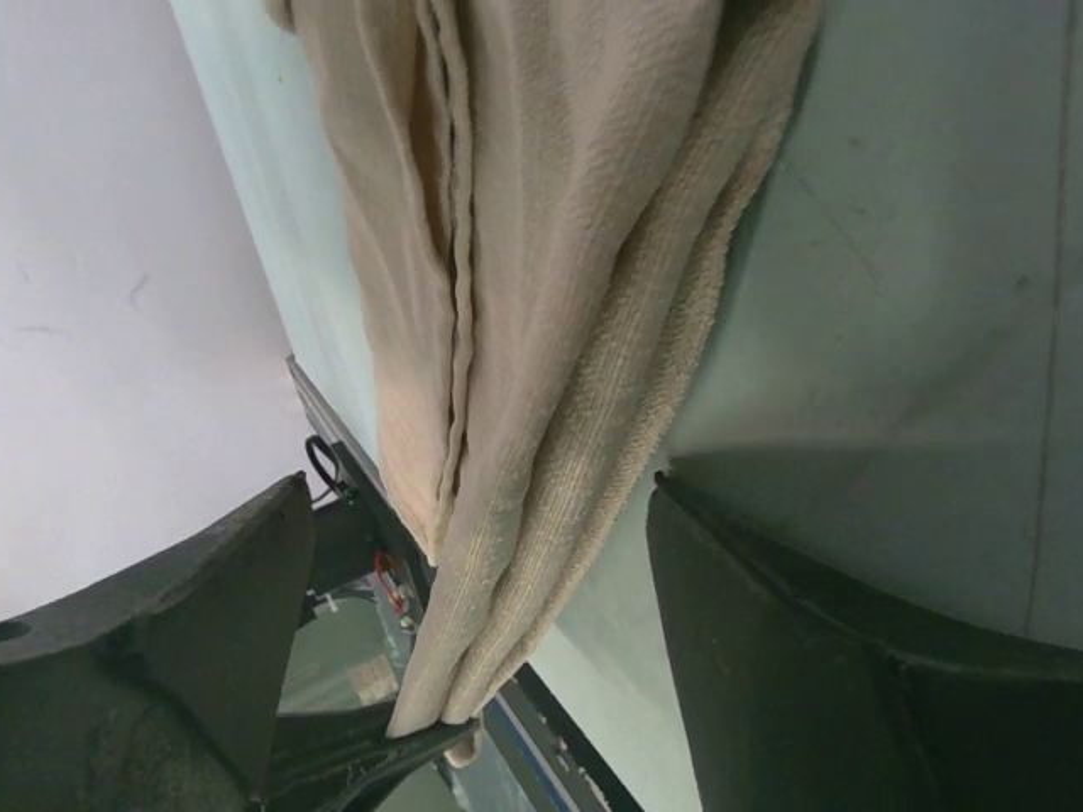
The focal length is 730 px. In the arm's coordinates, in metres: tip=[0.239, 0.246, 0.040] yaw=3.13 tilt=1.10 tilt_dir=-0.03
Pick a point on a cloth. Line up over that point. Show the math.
Cloth: pixel (569, 263)
Going straight down, the gripper lands at: (616, 431)
Error right in the image ≈ 0.008 m (measured in the arm's xy plane; from this camera angle, the point appears left of the landing spot)
Error up in the image ≈ 0.060 m
Image right, in the arm's axes = (cos(yaw), sin(yaw)) = (cos(3.13), sin(3.13)) = (-1.000, 0.012)
Image up, in the arm's axes = (-sin(yaw), cos(yaw)) = (-0.012, -1.000)
Move = error right × image right + error up × image up = 0.008 × (-1.000, 0.012) + 0.060 × (-0.012, -1.000) = (-0.009, -0.060) m
New position = tip + move = (0.239, 0.246) + (-0.009, -0.060) = (0.230, 0.186) m
Distance to move = √((-0.009)² + (-0.060)²) = 0.061 m
Lined up to begin with (within 0.02 m)? 0.061 ≥ 0.02, so no
